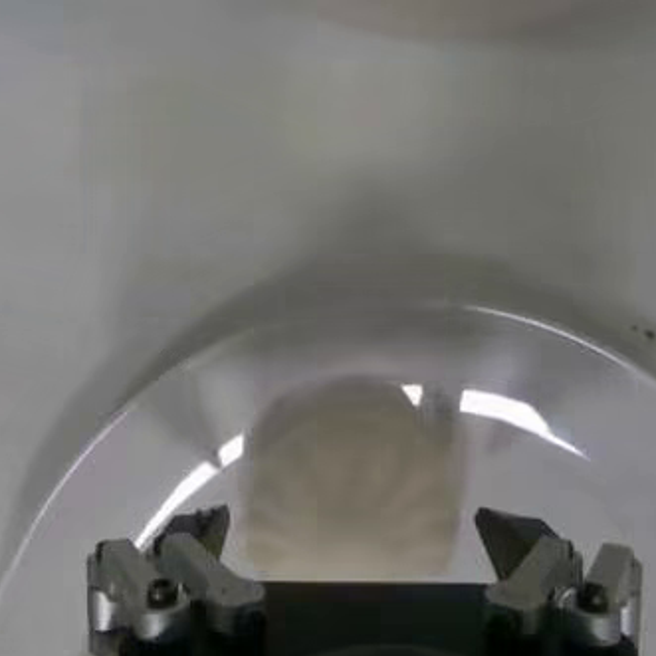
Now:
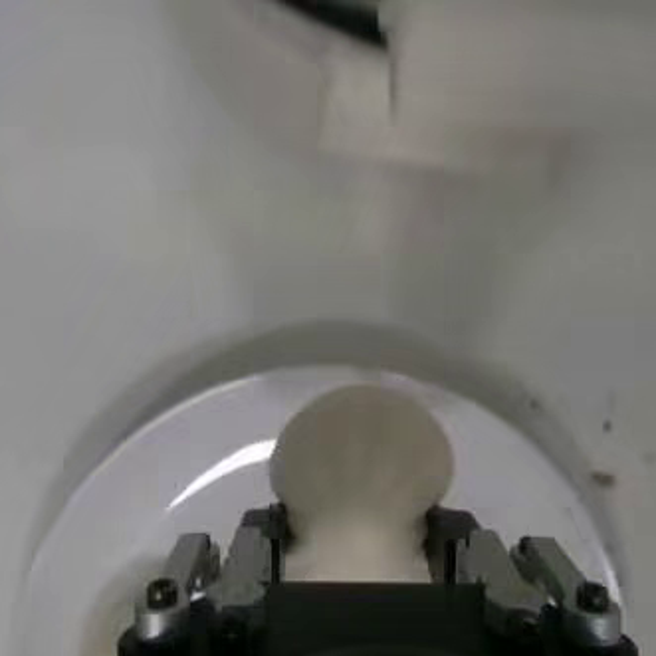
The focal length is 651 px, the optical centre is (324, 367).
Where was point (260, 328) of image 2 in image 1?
[274, 265]
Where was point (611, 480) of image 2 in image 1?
out of view
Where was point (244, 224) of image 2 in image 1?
[241, 130]
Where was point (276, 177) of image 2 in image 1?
[278, 63]
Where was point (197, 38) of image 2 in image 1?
out of view
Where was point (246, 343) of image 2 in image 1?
[258, 287]
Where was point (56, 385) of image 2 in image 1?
[12, 364]
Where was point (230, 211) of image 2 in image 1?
[221, 113]
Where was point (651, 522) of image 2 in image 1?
out of view
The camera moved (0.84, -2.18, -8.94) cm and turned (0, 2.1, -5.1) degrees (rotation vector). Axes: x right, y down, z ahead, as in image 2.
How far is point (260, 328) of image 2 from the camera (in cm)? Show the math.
In image 1: (274, 265)
Lens distortion: small
Without the rotation = (274, 265) rotated by (0, -2.1, 5.1) degrees = (259, 260)
Disparity in y = 260 - 328 = -68 px
Pixels from centre = 260 - 367 = -107 px
Depth = (focal length * move down - pixels from centre * move ahead) / disparity = (651 * (-2.18) - (-107) * (-8.94)) / (-68) = (-1419.18 - 956.58) / (-68) = -2375.76 / (-68) = 34.9 cm
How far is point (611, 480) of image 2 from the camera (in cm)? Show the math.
In image 1: out of view, so can't triangulate
Depth by eye ~ 36.5 cm
